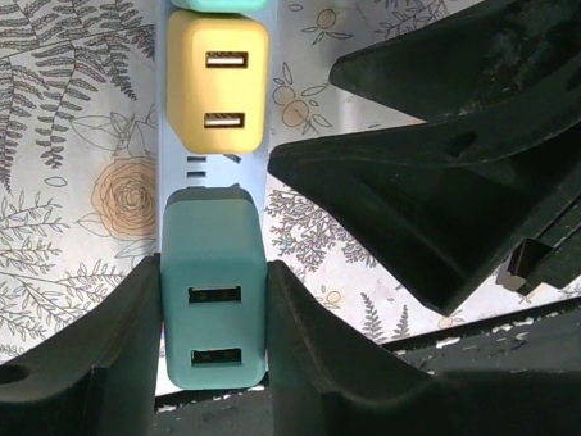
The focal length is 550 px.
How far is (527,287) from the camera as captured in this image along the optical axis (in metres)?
0.187

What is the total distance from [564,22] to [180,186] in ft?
0.471

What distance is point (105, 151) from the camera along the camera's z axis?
0.229m

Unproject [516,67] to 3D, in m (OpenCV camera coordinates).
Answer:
(0.078, -0.053, 0.202)

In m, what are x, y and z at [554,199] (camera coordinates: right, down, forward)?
(0.065, -0.005, 0.145)

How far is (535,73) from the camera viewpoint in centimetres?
20.1

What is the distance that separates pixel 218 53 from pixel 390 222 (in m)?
0.080

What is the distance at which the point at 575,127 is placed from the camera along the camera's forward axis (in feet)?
0.452

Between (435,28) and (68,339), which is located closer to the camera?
(68,339)

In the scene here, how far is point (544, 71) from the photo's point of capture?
19.9 cm

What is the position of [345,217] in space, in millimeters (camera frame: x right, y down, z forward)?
(19, 0, 198)

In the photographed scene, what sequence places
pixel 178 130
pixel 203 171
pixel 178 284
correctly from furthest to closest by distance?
pixel 203 171, pixel 178 130, pixel 178 284

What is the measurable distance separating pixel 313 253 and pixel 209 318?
0.501ft

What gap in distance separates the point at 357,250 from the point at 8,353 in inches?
7.06

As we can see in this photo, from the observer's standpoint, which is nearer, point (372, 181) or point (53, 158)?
point (372, 181)

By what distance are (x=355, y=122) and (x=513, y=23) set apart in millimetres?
83

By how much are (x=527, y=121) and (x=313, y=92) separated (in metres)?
0.125

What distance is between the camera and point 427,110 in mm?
230

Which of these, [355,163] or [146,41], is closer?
[355,163]

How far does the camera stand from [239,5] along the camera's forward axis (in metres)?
0.151

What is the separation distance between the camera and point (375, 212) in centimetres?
19.1

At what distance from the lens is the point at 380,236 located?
196 millimetres

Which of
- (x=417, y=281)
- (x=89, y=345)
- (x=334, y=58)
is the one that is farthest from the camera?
(x=334, y=58)
